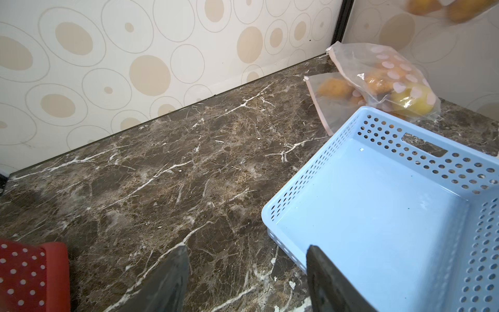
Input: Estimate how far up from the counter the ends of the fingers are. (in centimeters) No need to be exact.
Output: 22 cm.
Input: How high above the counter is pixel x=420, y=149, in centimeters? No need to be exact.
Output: 5 cm.
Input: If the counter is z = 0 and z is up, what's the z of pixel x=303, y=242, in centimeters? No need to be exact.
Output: 0 cm.
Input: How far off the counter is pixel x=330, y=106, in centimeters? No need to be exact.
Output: 4 cm.
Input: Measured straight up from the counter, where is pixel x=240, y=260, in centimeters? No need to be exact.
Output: 0 cm.
